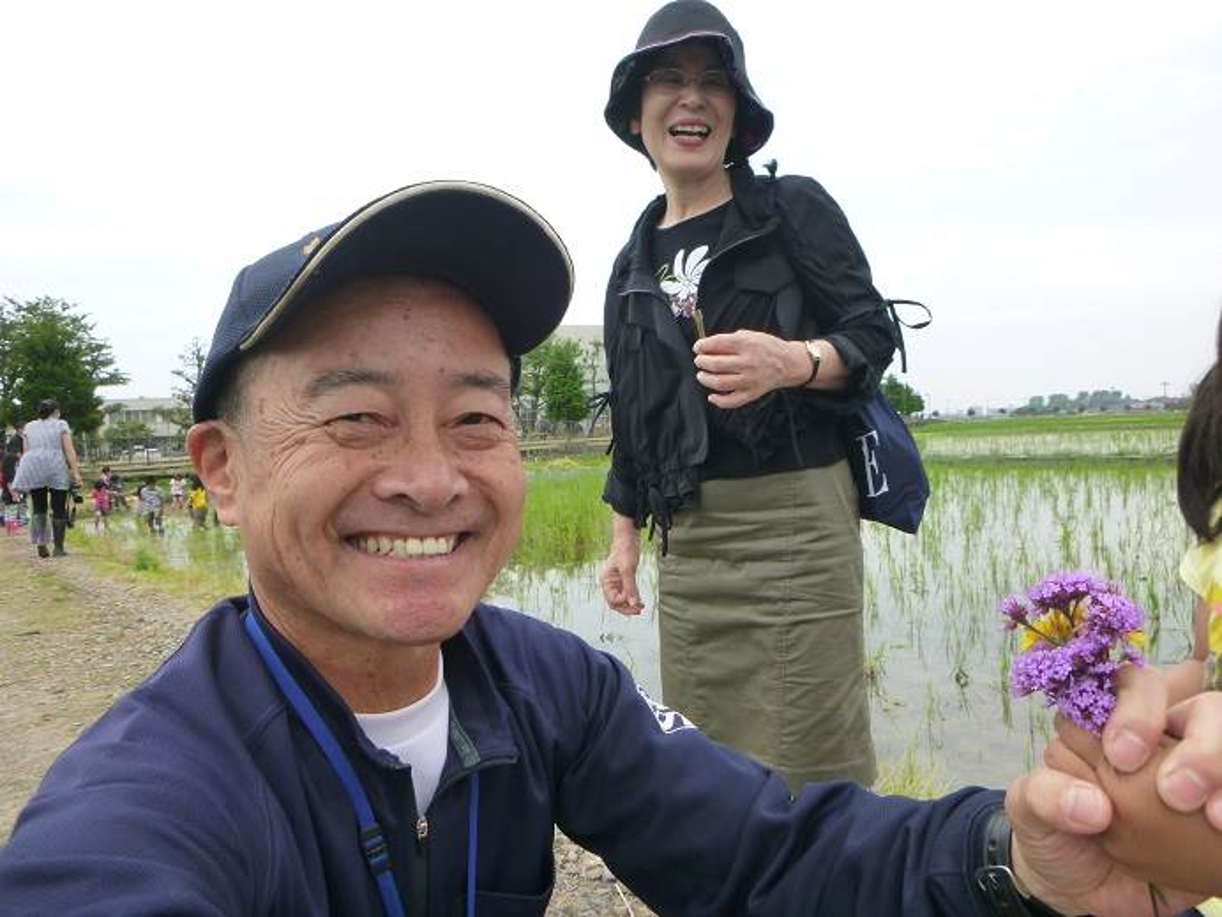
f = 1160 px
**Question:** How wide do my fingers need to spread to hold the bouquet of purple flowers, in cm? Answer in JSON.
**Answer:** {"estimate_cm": 7.7}

